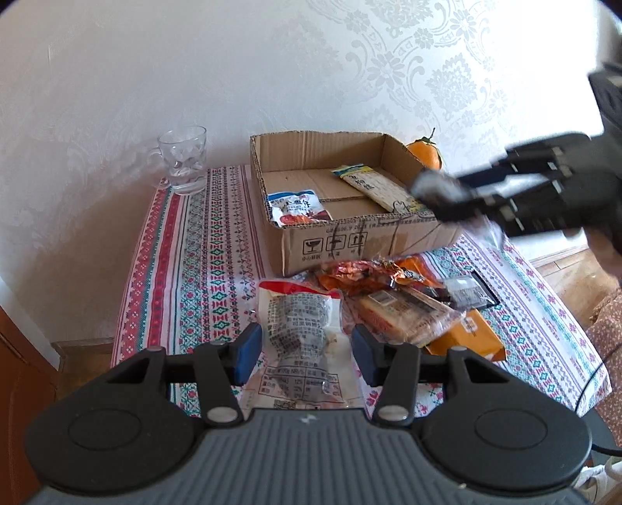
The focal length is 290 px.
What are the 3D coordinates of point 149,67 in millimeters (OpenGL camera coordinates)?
(-257, 311, -337)

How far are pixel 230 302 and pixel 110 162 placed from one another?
382 millimetres

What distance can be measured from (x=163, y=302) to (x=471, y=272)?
14.49 inches

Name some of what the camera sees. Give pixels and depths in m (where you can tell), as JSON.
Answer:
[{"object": "clear-wrapped cake bar", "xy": [404, 315]}, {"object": "patterned tablecloth", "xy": [186, 248], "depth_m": 0.339}, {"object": "long yellow-edged bar", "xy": [373, 184], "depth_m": 0.429}, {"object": "blue-and-white pouch", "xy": [297, 205], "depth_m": 0.378}, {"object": "flat orange pack", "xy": [466, 338], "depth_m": 0.230}, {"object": "small dark packet", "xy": [466, 291], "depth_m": 0.292}]

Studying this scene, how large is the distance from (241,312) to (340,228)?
0.128 m

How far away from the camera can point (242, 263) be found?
0.329 meters

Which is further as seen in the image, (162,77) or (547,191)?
(162,77)

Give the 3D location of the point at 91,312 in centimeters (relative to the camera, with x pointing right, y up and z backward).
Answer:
(-59.2, -14.3, -61.9)

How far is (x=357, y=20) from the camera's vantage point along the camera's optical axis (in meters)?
0.370

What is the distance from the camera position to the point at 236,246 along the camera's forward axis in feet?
1.151

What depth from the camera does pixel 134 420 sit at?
0.164ft

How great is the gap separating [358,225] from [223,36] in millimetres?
374

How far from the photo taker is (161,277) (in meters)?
0.302

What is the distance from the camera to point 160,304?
0.274 m

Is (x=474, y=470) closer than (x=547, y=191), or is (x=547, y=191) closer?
(x=474, y=470)

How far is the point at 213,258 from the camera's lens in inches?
12.98

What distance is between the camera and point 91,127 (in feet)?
1.185

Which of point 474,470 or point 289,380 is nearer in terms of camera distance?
point 474,470
